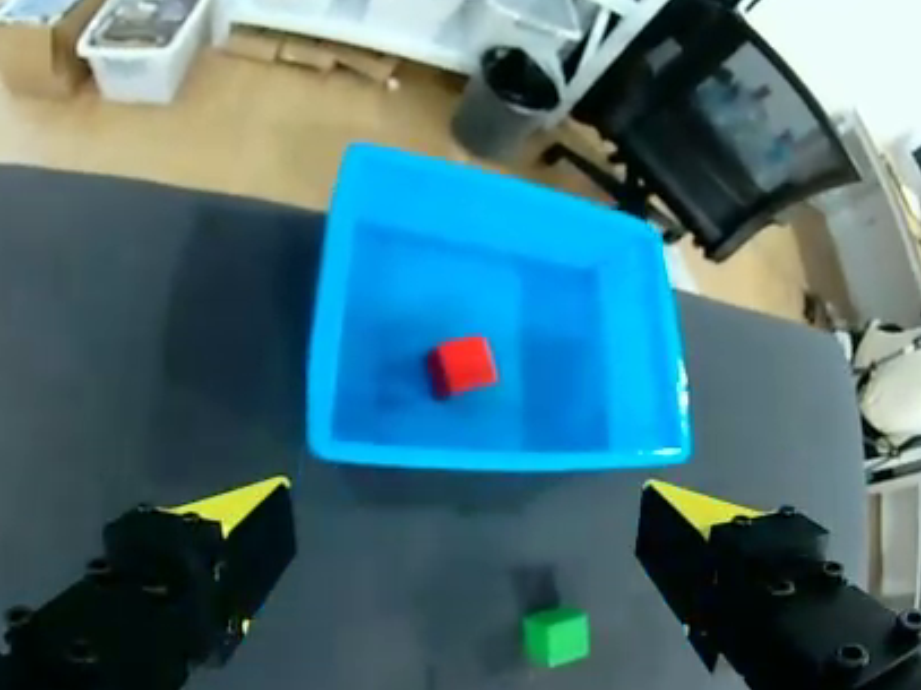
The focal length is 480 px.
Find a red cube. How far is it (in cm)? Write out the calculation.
Pixel: (462, 367)
Endpoints: (430, 374), (491, 357)
Size in the image = √((491 - 430)² + (374 - 357)²) = 63 px
Real size ≈ 3.7 cm
Distance from the camera = focal length · real size / size in the image = 480 · 3.7 / 63 = 28.2 cm
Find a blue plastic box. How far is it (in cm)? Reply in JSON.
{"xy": [442, 249], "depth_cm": 32.7}
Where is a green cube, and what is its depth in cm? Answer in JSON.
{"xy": [553, 634], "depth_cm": 23.7}
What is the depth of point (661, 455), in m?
0.261
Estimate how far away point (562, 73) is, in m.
1.461
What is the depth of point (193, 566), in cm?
6.2
